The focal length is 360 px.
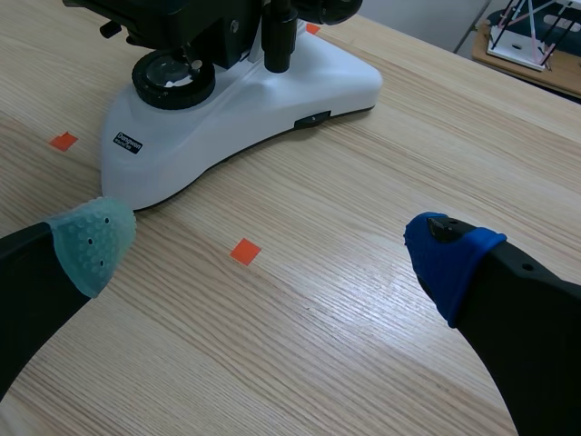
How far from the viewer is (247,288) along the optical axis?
0.946 ft

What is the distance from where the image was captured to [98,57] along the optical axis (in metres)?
0.409

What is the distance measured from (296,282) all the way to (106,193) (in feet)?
0.577

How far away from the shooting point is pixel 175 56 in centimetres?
28.3

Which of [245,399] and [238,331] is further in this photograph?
[238,331]

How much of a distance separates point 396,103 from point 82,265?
0.397m

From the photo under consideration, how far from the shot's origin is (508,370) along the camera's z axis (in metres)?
0.077

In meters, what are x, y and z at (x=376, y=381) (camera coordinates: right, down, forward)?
(0.059, 0.123, 0.262)

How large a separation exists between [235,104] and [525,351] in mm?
279

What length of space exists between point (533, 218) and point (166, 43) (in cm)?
36.1

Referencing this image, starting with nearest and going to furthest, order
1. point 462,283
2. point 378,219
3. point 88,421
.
1. point 462,283
2. point 88,421
3. point 378,219

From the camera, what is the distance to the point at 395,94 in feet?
1.398

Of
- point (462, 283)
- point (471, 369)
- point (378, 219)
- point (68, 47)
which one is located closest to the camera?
point (462, 283)

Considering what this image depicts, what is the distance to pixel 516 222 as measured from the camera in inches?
13.70

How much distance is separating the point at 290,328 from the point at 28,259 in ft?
0.722

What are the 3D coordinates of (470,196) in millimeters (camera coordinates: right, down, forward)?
(177, -20, 359)

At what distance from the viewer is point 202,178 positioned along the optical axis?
13.31 inches

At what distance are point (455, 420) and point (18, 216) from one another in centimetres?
38.5

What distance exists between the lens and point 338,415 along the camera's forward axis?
0.815 feet

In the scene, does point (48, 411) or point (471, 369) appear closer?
point (48, 411)

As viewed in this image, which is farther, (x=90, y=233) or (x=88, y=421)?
(x=88, y=421)

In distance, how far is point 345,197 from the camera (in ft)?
1.126

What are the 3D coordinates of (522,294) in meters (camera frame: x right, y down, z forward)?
(0.046, 0.016, 0.072)
